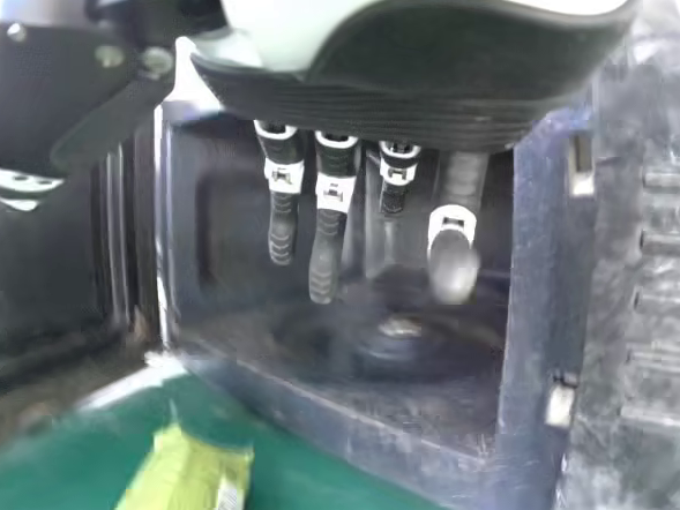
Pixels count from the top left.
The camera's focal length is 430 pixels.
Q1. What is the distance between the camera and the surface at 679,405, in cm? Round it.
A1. It's roughly 10 cm from the lens.

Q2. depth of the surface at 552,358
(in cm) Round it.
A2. It's 16 cm away.

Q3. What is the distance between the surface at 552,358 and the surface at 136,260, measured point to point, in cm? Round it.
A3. I get 35 cm.

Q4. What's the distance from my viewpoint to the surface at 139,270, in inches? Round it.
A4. 15 in.

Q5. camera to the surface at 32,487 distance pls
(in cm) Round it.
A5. Depth: 21 cm.

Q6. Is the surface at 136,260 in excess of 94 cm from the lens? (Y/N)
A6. N

